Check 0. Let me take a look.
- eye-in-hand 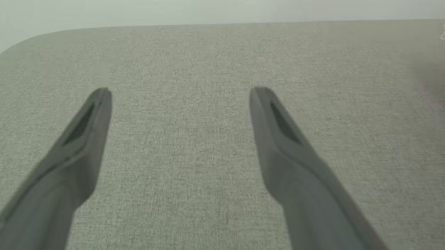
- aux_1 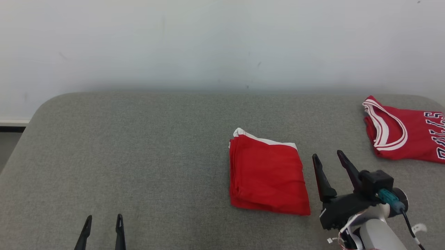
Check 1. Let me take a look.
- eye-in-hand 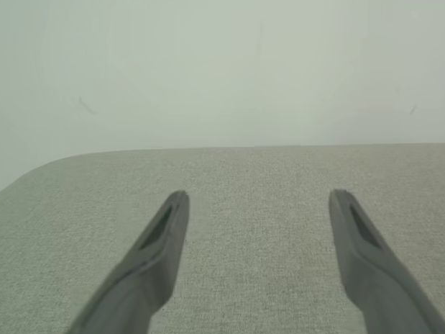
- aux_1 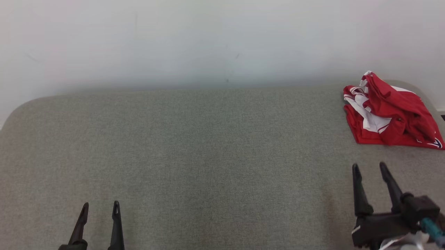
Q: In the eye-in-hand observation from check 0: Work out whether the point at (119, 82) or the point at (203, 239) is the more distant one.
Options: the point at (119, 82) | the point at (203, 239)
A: the point at (119, 82)
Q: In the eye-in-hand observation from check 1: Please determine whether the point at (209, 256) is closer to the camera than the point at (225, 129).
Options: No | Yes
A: Yes
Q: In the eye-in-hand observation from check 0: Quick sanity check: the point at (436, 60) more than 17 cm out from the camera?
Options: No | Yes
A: Yes
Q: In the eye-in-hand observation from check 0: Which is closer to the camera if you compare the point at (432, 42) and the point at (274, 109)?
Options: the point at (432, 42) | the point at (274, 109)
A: the point at (274, 109)
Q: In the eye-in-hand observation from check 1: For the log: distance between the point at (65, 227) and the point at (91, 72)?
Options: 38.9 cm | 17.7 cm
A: 38.9 cm
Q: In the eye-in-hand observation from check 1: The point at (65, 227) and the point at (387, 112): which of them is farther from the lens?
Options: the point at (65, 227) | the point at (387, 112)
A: the point at (387, 112)
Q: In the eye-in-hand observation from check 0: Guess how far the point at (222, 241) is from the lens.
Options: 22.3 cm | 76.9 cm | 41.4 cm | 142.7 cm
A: 22.3 cm
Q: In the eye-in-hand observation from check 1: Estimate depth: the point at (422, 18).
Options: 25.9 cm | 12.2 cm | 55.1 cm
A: 55.1 cm
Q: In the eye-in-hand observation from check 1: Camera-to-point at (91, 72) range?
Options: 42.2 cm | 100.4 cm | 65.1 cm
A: 65.1 cm
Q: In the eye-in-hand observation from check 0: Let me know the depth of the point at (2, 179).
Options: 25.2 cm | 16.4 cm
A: 25.2 cm
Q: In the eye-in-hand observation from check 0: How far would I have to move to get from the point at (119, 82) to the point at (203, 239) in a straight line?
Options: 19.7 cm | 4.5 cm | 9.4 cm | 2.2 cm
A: 19.7 cm
